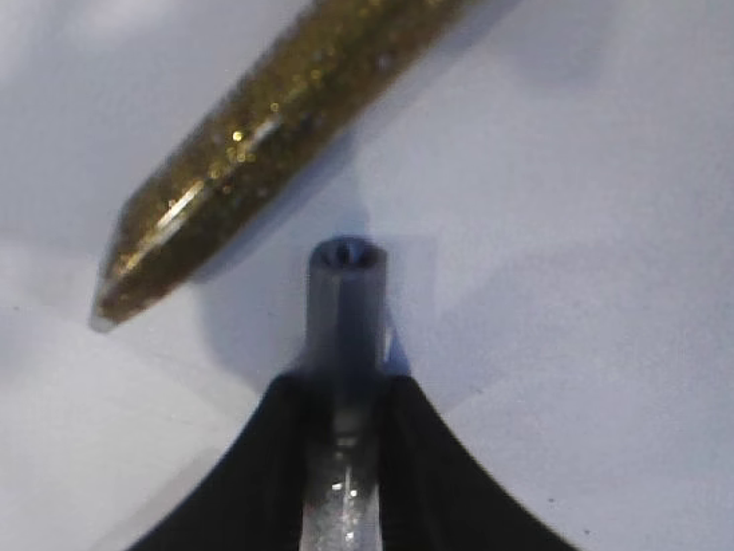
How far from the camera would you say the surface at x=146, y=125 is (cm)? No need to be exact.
9 cm
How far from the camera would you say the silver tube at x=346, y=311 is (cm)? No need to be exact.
10 cm
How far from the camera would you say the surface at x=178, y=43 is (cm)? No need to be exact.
9 cm
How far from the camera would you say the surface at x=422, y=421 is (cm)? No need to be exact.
10 cm
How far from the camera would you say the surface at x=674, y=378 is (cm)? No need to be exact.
12 cm
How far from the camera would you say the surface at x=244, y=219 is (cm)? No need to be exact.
9 cm
